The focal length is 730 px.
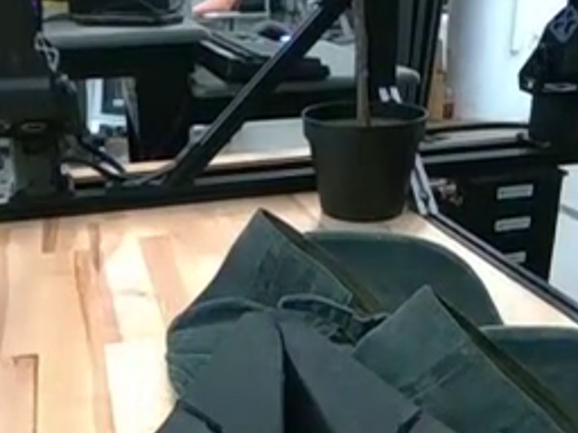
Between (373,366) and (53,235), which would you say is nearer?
(373,366)

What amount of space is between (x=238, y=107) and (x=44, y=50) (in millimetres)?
211

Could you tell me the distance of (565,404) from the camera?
15.21 inches

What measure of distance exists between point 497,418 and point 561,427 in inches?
1.15

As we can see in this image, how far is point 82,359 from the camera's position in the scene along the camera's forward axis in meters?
0.482

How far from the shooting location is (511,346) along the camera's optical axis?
39.7 centimetres

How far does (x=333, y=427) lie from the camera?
0.242ft

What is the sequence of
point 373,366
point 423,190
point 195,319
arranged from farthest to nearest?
1. point 423,190
2. point 195,319
3. point 373,366

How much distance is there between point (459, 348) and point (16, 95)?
1.638 feet

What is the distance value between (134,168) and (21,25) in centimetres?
23.2

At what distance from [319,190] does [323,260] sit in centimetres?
20.3

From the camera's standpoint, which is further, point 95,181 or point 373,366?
point 95,181

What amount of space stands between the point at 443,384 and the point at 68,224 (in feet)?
1.528

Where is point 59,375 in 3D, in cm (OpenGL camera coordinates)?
(-15.0, -10.4, -46.3)

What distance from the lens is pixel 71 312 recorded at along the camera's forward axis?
0.547 metres

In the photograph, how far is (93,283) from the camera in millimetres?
594

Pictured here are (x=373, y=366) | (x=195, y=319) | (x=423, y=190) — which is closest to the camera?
(x=373, y=366)

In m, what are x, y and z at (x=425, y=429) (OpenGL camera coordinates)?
(0.013, -0.021, -0.073)

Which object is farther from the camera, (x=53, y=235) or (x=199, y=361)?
(x=53, y=235)

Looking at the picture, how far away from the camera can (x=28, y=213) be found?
2.428 ft

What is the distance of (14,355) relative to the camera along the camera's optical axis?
0.487 metres

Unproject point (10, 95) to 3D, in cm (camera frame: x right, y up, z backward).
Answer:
(-27.0, 11.7, -68.4)

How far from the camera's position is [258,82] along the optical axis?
0.775 meters
